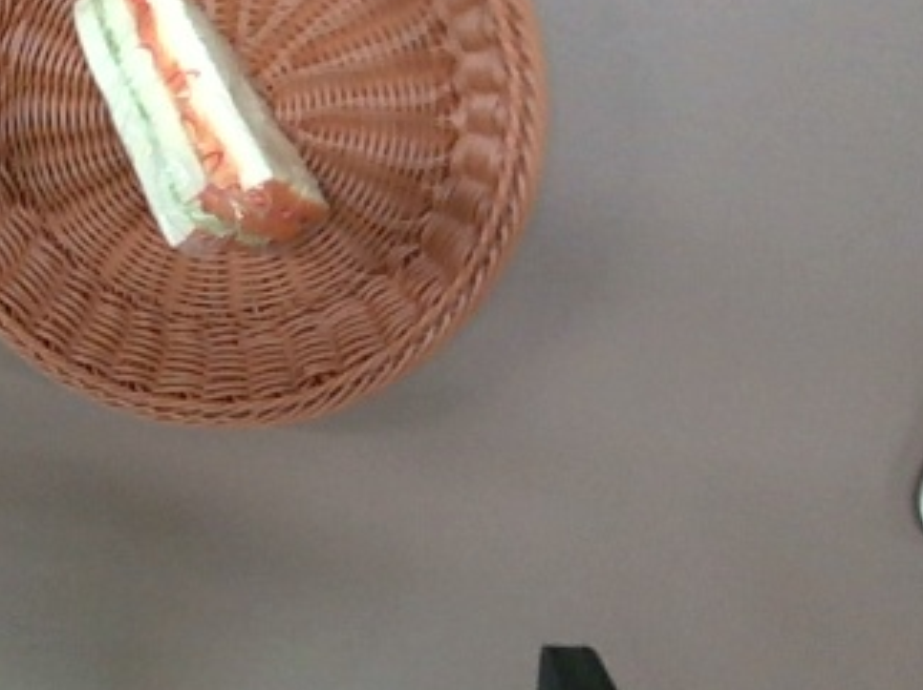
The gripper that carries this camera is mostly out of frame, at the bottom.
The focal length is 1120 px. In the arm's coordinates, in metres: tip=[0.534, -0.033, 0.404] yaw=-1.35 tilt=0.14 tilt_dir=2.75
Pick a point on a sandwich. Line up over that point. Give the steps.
Sandwich: pixel (222, 176)
Where the gripper would land: (338, 189)
Gap right in the image ≈ -0.039 m
Gap up in the image ≈ 0.025 m
Image right, in the arm's axes = (cos(yaw), sin(yaw)) = (cos(-1.35), sin(-1.35)) = (0.219, -0.976)
Image up, in the arm's axes = (-sin(yaw), cos(yaw)) = (0.976, 0.219)
Move = gap right * image right + gap up * image up = -0.039 * (0.219, -0.976) + 0.025 * (0.976, 0.219) = (0.016, 0.044) m
New position = tip + move = (0.534, -0.033) + (0.016, 0.044) = (0.550, 0.011) m
Distance to move = sqrt(0.016^2 + 0.044^2) = 0.047 m
Lined up to begin with (within 0.02 m)? 0.047 >= 0.02, so no
